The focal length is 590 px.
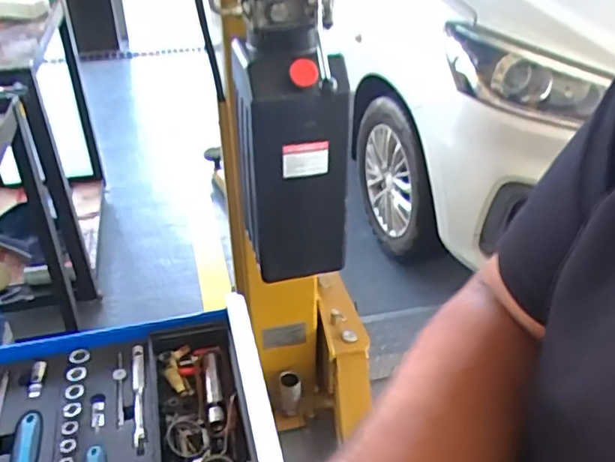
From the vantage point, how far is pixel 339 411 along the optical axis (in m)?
1.593

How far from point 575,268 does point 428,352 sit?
116mm

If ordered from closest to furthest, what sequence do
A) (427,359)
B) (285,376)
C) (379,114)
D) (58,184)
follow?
(427,359)
(285,376)
(58,184)
(379,114)

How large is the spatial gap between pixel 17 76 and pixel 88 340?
1.292 meters

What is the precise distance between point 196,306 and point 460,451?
6.396 feet

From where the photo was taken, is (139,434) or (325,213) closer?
(139,434)

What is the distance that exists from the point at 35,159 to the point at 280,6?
1.034 meters

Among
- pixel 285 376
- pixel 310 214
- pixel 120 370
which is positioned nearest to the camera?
pixel 120 370

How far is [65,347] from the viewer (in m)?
0.676

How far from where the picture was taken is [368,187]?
253.8 cm

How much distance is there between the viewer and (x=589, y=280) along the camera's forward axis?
9.86 inches

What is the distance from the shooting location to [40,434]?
0.586 metres

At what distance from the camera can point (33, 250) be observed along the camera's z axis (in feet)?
7.195

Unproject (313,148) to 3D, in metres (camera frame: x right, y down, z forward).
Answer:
(0.011, -0.142, 1.009)

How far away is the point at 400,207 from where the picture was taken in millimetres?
2261

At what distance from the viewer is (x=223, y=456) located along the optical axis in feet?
1.916

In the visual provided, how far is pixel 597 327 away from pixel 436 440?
0.115 meters

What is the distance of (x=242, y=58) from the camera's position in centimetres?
98.4

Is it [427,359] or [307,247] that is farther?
[307,247]

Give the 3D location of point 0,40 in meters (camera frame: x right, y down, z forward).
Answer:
(-1.047, -0.651, 2.015)

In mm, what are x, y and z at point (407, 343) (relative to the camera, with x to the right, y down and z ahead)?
(334, 377, 1972)

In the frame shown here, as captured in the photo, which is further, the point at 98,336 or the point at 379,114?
the point at 379,114

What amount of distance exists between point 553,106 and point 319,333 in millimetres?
967
